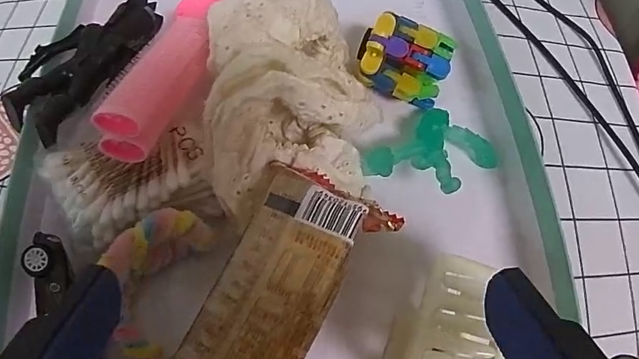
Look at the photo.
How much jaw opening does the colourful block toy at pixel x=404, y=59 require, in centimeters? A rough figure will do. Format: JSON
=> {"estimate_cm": 4}
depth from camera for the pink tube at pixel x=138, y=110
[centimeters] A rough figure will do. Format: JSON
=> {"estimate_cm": 15}
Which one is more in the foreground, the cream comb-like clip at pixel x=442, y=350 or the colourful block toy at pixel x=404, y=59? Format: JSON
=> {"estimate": "cream comb-like clip"}
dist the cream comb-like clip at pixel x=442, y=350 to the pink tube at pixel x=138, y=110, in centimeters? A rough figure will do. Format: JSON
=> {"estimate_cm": 13}
